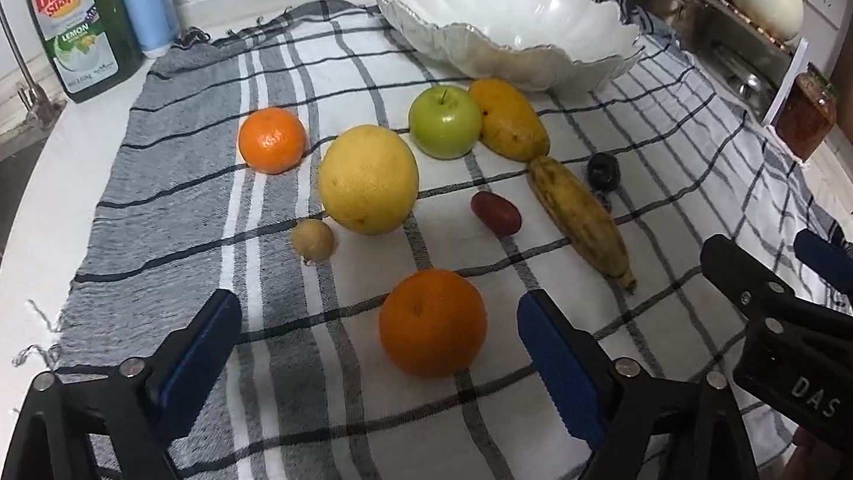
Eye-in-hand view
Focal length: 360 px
In a y-up frame laid over the photo, is the y component of the offset vector from the large orange near (434, 319) toward the green apple positive or negative?

positive

Suppose the green apple were placed in the large orange near (434, 319)'s spot. Would it appear larger in the camera image than it does now?

yes

When rendering a z-buffer whose values increase with distance from the camera, which has the smaller value, the green apple or the large orange near (434, 319)?

the large orange

